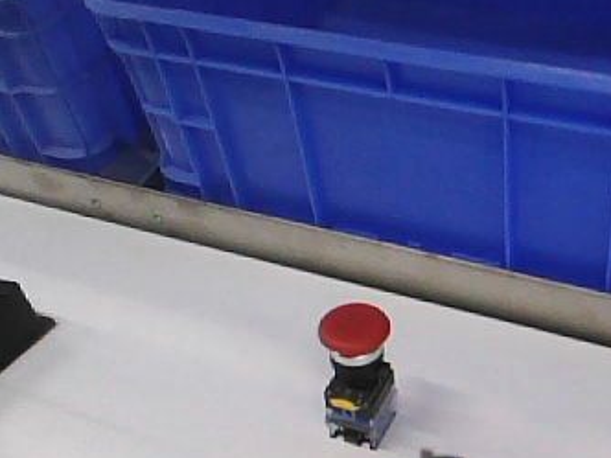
Say the depth of the spot at (205, 170).
650 mm
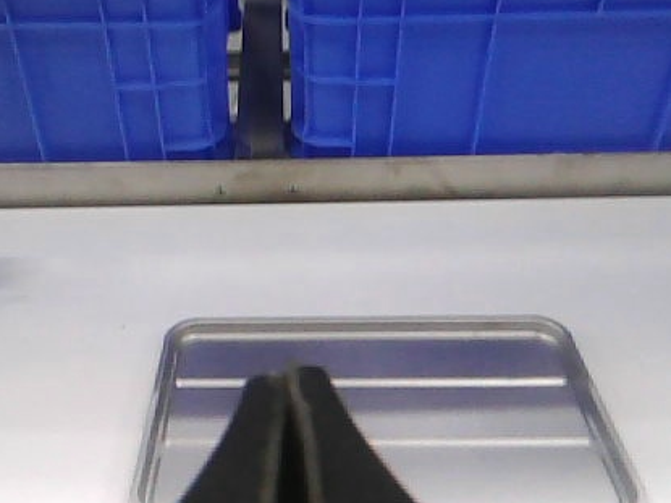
Say the depth of the spot at (472, 177).
623 mm
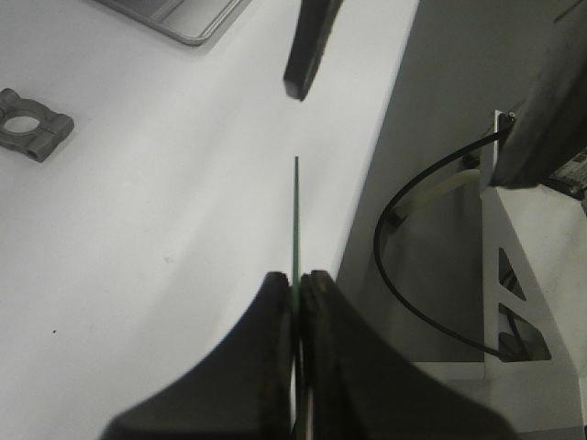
Say the depth of the spot at (53, 99).
338 mm
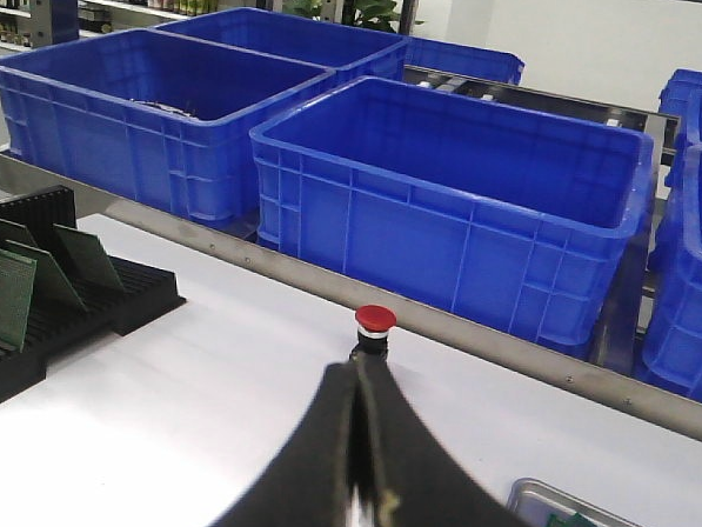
Say the depth of the spot at (303, 84).
849 mm
